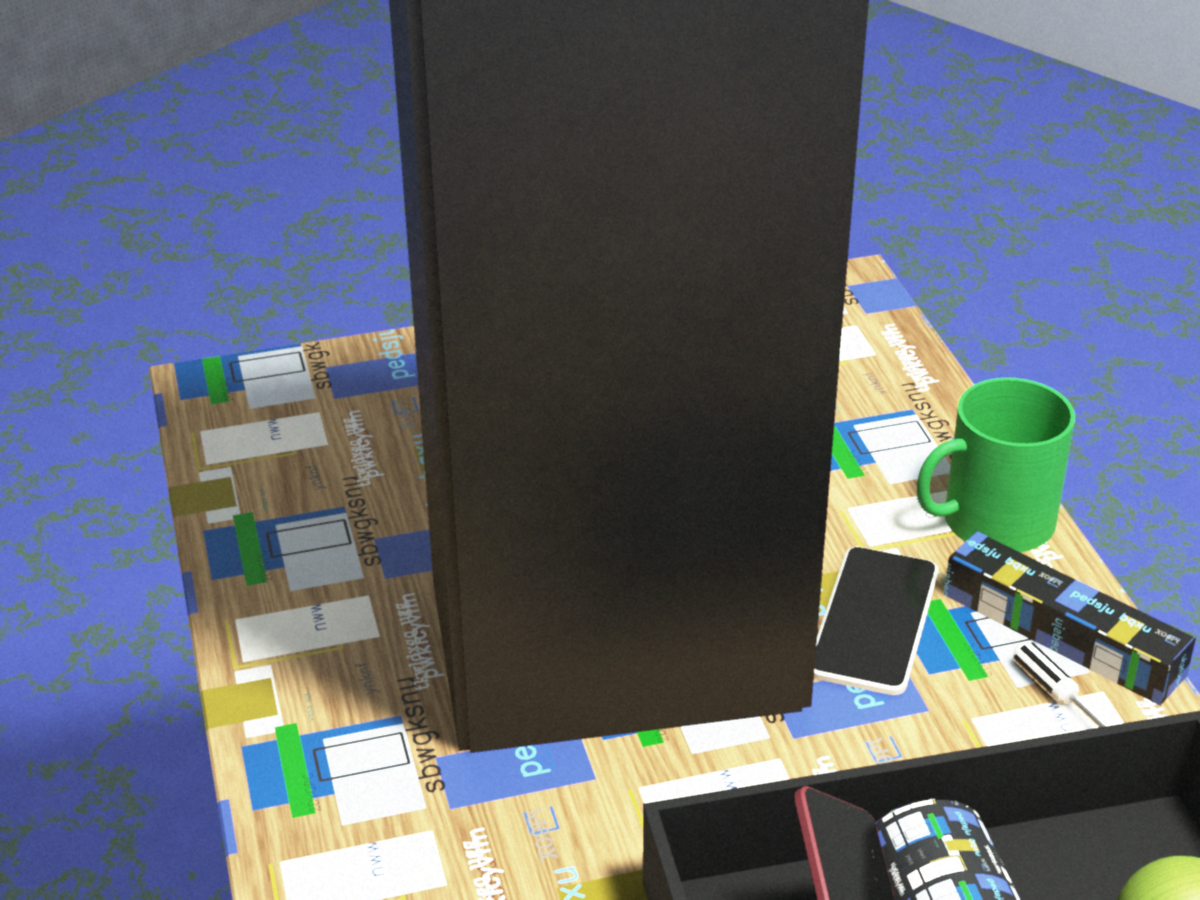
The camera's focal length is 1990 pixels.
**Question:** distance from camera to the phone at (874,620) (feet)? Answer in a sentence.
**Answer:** That's 4.9 feet.

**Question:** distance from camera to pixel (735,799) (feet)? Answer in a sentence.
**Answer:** That's 4.1 feet.

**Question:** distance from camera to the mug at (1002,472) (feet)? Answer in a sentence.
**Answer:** That's 5.0 feet.

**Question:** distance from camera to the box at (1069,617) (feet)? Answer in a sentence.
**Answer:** That's 4.7 feet.

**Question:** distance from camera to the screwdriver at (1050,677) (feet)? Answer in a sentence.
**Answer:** That's 4.7 feet.

